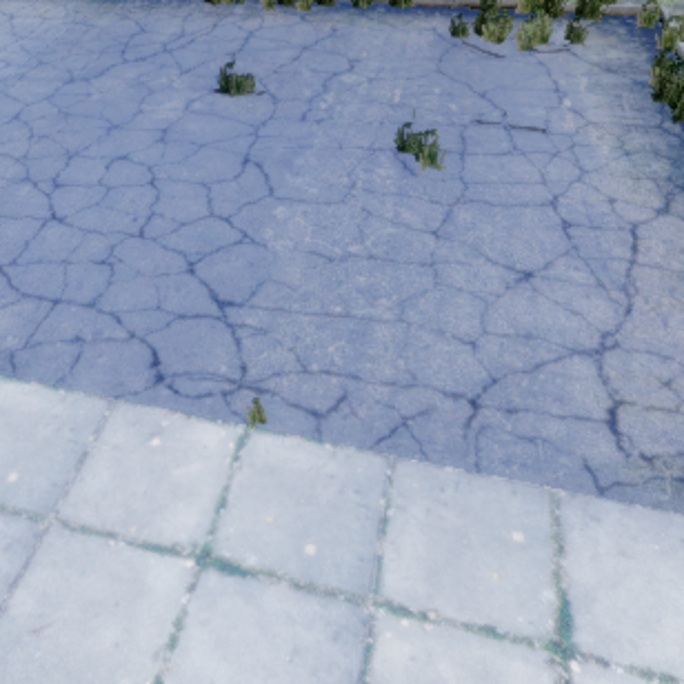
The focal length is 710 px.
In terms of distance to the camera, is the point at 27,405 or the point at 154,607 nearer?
the point at 154,607

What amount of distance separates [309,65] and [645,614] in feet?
25.0

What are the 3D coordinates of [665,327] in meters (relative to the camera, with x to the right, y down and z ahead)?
(2.45, -0.17, 5.96)

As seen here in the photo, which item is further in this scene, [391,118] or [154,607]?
[391,118]

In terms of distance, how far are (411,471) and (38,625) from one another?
2401mm

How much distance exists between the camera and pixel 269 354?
18.3ft

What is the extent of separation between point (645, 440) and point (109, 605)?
11.7 feet

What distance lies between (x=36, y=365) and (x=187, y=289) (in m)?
1.40

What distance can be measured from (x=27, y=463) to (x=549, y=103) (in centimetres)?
722

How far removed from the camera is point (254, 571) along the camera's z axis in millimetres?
4366

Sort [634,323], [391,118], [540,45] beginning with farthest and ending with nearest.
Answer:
1. [540,45]
2. [391,118]
3. [634,323]

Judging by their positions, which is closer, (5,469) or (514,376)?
(5,469)

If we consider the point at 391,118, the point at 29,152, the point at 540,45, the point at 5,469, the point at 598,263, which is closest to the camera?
the point at 5,469

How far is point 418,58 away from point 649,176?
3682 millimetres

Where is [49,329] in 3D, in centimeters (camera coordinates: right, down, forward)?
(-241, -10, 563)

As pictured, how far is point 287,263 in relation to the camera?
20.9 ft

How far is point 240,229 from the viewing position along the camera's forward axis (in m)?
6.70

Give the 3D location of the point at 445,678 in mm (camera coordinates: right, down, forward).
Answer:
(481, 1660, 4067)

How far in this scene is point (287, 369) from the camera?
547 cm

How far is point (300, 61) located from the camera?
9609mm

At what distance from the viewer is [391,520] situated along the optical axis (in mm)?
4664

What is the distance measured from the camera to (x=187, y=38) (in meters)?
10.2

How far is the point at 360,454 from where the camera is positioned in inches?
196
